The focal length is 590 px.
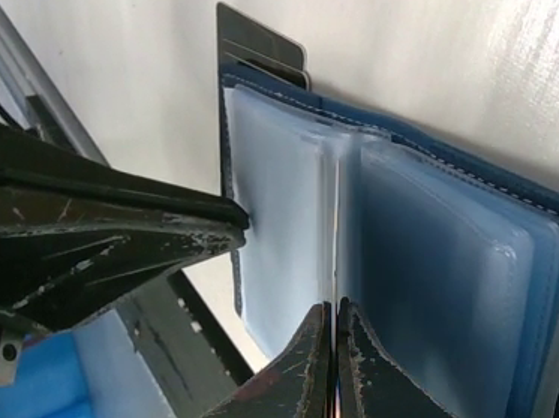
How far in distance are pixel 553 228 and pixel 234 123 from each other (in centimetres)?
12.0

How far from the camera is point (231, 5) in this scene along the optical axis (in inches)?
7.90

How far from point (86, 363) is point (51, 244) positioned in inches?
22.02

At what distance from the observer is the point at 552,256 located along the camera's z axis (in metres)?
0.096

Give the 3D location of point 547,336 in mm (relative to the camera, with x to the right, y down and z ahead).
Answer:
(49, 23, 101)

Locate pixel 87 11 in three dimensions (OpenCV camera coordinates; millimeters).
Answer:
(-103, -107, 338)

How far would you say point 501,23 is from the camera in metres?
0.111

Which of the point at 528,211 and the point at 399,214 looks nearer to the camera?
the point at 528,211

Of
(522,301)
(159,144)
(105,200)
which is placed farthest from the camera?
(159,144)

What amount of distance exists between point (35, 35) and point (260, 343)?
1.156 ft

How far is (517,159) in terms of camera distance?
11.6cm

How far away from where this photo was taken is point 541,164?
11.1 centimetres

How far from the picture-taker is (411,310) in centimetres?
13.0

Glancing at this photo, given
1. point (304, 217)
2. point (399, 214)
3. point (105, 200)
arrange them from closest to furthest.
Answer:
1. point (399, 214)
2. point (304, 217)
3. point (105, 200)

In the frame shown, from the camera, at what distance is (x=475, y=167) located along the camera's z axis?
11.9cm

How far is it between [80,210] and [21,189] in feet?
0.055

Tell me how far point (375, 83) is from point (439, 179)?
40mm

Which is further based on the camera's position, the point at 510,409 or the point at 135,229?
the point at 135,229

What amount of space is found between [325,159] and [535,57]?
56mm

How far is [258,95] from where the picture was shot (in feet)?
0.610

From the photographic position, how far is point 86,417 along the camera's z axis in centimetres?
76.0

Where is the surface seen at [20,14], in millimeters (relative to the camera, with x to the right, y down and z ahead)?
(-200, -151, 489)

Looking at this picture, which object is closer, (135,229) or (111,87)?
(135,229)
